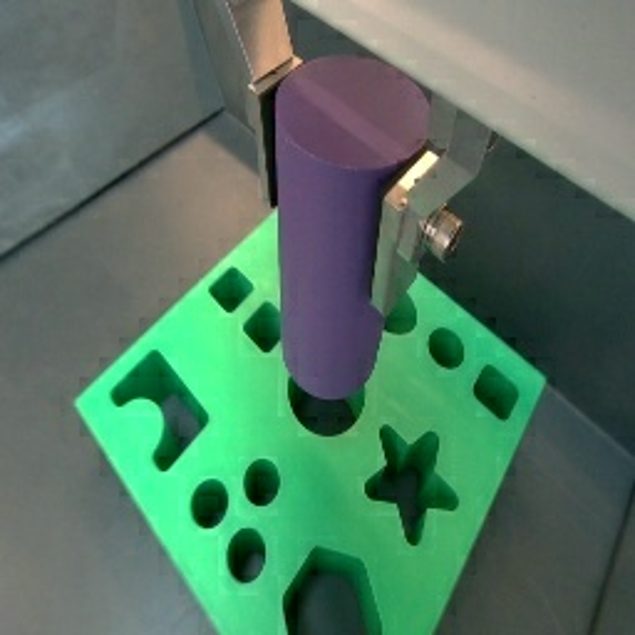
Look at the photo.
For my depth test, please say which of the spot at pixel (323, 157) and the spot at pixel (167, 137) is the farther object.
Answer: the spot at pixel (167, 137)
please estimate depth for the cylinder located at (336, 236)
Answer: 12 centimeters
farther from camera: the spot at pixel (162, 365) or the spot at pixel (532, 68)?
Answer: the spot at pixel (162, 365)
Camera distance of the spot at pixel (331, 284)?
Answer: 14 centimeters
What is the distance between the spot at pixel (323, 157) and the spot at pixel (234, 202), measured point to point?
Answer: 32 centimeters
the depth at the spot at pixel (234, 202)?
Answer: 42 centimeters
